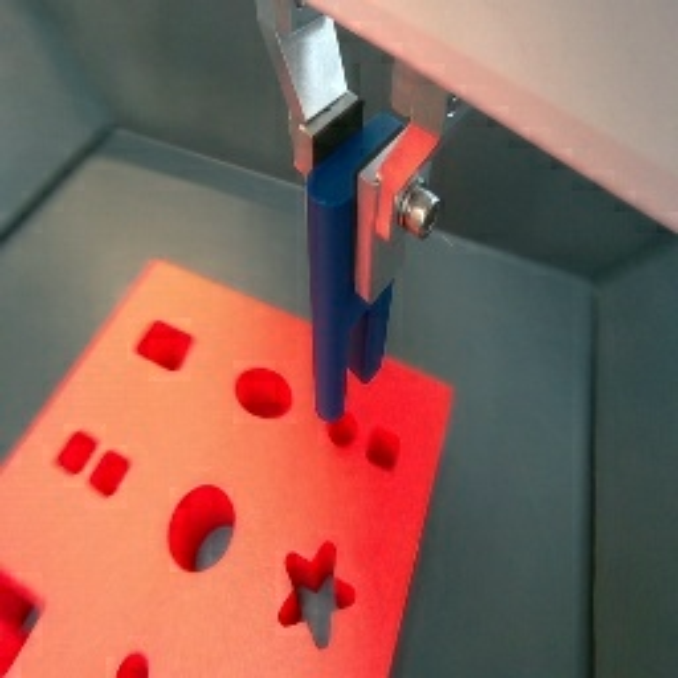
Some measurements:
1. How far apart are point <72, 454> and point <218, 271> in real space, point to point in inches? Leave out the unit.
6.8
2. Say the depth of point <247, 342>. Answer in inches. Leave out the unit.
10.9
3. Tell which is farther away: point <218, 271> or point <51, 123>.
point <51, 123>
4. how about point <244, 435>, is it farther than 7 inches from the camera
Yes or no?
yes
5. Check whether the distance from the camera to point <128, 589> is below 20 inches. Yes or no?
yes
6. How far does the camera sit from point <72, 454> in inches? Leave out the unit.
9.7
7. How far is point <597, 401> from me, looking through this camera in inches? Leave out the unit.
11.9
